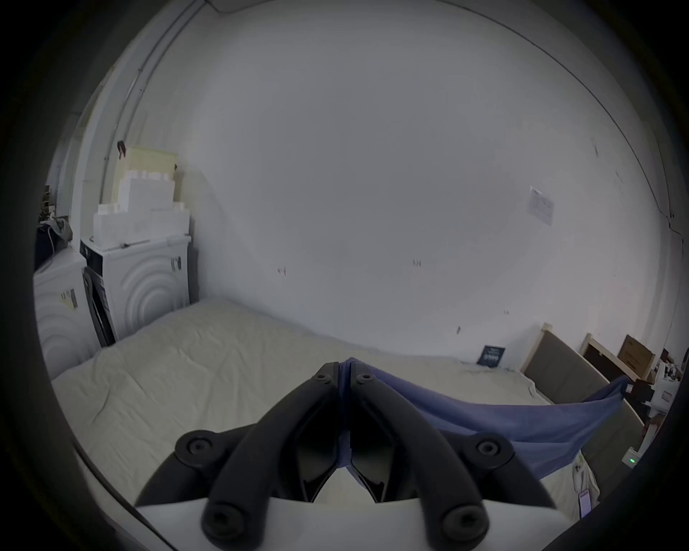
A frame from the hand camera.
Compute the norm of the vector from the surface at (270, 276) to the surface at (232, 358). 48.9 cm
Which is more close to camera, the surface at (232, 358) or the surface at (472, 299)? The surface at (232, 358)
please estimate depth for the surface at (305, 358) 79.8 cm
